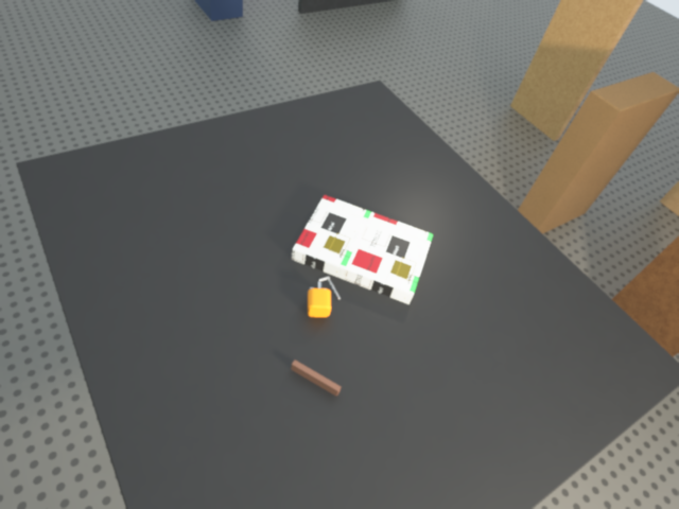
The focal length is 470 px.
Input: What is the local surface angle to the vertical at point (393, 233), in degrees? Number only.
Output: 90
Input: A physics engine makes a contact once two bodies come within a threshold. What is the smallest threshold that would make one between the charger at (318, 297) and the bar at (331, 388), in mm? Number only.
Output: 91
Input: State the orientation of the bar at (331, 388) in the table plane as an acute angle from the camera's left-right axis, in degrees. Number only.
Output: 29
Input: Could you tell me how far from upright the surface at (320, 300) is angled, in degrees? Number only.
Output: 88
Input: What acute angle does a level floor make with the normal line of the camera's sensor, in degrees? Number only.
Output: 51
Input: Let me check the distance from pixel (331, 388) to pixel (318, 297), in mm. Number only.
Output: 153
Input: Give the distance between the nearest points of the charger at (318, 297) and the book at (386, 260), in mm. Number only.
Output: 39
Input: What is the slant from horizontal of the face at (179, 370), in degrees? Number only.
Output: 0
